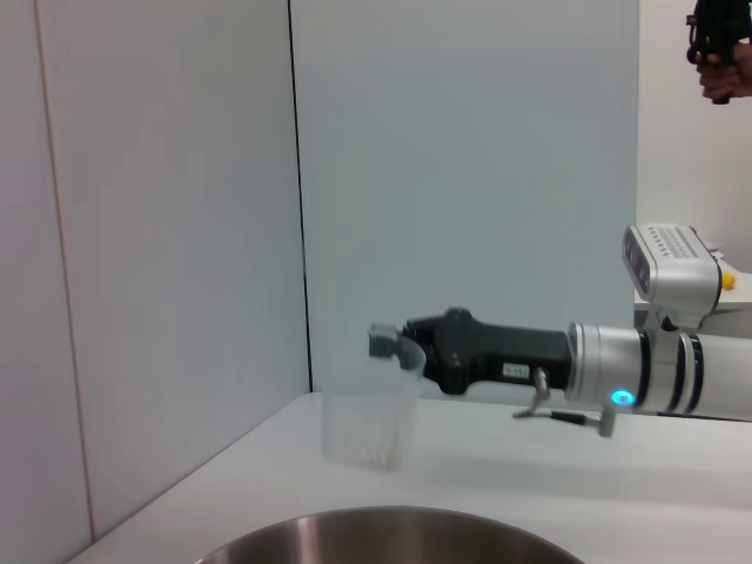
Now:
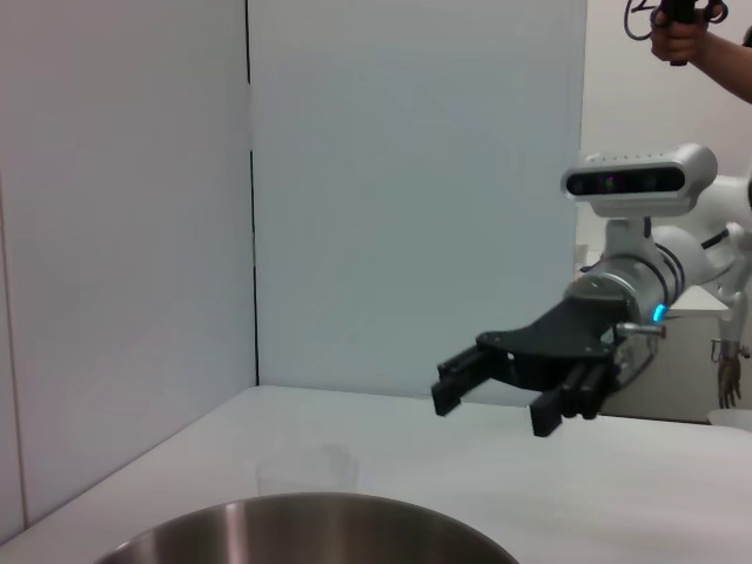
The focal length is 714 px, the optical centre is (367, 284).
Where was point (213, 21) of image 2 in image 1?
[258, 29]
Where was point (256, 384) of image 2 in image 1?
[310, 390]
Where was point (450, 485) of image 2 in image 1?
[516, 492]
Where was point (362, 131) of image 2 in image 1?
[409, 132]
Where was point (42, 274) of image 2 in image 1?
[103, 288]
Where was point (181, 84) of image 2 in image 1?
[229, 93]
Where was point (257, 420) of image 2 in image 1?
[314, 427]
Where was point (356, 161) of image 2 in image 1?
[404, 163]
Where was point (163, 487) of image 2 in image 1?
[226, 497]
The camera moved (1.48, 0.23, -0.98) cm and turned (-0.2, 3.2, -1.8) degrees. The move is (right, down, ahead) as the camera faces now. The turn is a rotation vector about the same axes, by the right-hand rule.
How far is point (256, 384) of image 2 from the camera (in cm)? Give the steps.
Match in image 1: (310, 390)
Lens distortion: small
Without the rotation = (310, 390) rotated by (0.2, -3.2, 1.8) degrees = (266, 386)
Shift in x = 266 − 256 = 10 px
Pixels from centre = 266 − 367 = -101 px
Depth = (focal length × move right − pixels from centre × move ahead) / shift = (714 × 1.48 − (-101) × (-0.98)) / 10 = (1056.72 − 98.98) / 10 = 957.74 / 10 = 95.8 cm
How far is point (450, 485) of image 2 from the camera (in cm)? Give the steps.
Match in image 1: (516, 492)
Lens distortion: small
Without the rotation = (516, 492) rotated by (0.2, -3.2, 1.8) degrees = (468, 491)
Shift in x = 468 − 450 = 18 px
Pixels from centre = 468 − 367 = 101 px
Depth = (focal length × move right − pixels from centre × move ahead) / shift = (714 × 1.48 − 101 × (-0.98)) / 18 = (1056.72 − (-98.98)) / 18 = 1155.7 / 18 = 64.2 cm
